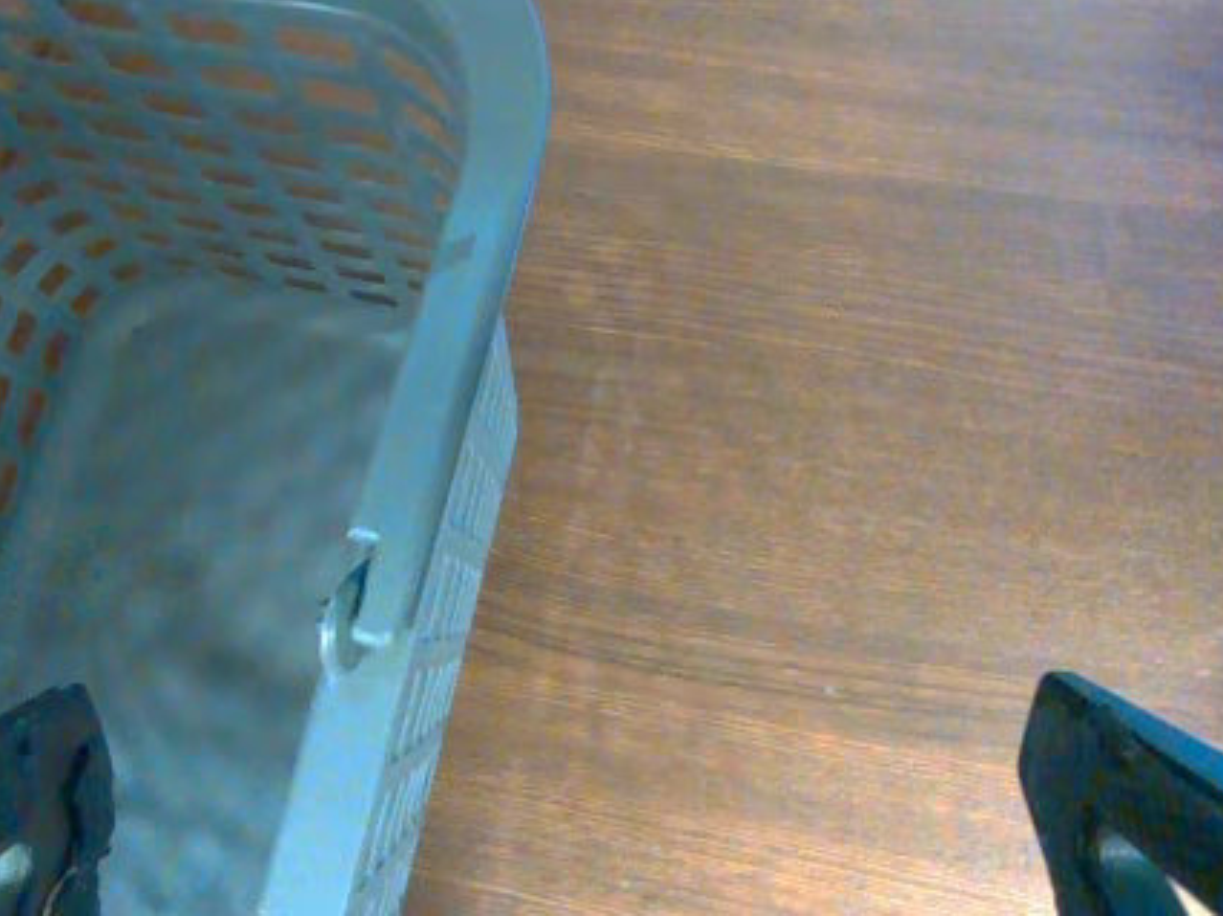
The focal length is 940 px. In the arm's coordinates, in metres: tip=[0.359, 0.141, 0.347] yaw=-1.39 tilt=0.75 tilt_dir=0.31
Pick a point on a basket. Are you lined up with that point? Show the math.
Basket: at (99, 136)
Where the gripper would land, going straight down: (654, 685)
Offset right in the image ≈ -0.203 m
Offset up in the image ≈ 0.199 m
Image right, in the arm's axes = (cos(yaw), sin(yaw)) = (cos(-1.39), sin(-1.39)) = (0.180, -0.984)
Image up, in the arm's axes = (-sin(yaw), cos(yaw)) = (0.984, 0.180)
Move = offset right × image right + offset up × image up = -0.203 × (0.180, -0.984) + 0.199 × (0.984, 0.180) = (0.159, 0.236) m
New position = tip + move = (0.359, 0.141) + (0.159, 0.236) = (0.518, 0.377) m
Distance to move = √(0.159² + 0.236²) = 0.285 m
Lined up (within 0.02 m)? 0.285 ≥ 0.02, so no
